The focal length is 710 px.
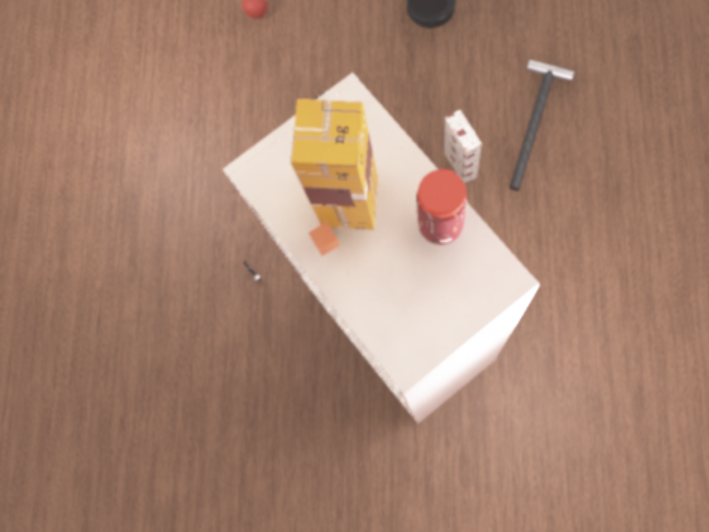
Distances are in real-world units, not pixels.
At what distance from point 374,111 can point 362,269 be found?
0.223 m

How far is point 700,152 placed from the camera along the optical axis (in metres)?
1.635

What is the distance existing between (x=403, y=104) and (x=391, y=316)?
973 millimetres

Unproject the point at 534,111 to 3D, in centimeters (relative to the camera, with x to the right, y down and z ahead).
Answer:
(43.2, -37.0, 168.6)

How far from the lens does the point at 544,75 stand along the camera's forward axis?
5.609 ft

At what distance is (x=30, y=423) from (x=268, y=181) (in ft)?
3.360

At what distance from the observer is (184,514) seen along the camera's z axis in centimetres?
154.6

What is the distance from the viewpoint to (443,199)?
0.810 m

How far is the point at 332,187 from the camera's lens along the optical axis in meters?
0.799

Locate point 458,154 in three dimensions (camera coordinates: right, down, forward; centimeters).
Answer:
(23.4, -25.0, 157.5)

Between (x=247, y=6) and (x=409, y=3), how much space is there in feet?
1.317

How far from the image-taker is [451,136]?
1559 millimetres

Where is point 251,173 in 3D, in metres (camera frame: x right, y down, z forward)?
(-0.137, -0.124, 0.973)

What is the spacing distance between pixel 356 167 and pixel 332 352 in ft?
3.009

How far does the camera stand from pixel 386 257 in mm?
920

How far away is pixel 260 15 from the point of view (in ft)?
6.008

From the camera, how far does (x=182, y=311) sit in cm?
167.2
